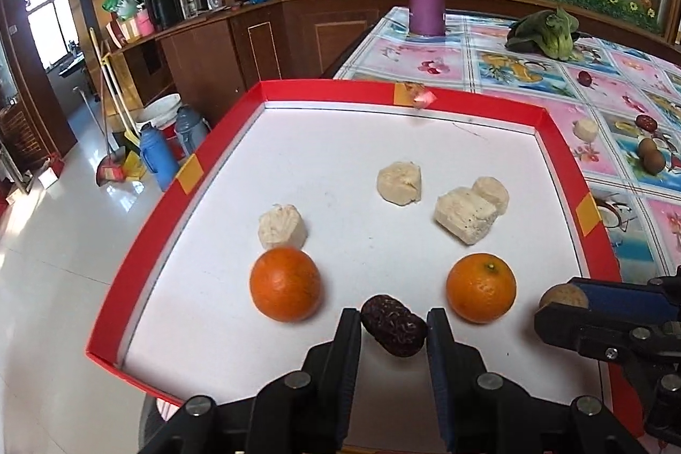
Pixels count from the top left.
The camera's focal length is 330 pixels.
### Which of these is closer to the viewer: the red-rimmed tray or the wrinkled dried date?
The wrinkled dried date sits closer.

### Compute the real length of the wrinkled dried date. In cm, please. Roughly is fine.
Estimated 3 centimetres.

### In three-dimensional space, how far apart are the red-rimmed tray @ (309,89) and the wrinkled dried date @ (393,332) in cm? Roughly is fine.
Looks like 24 centimetres.

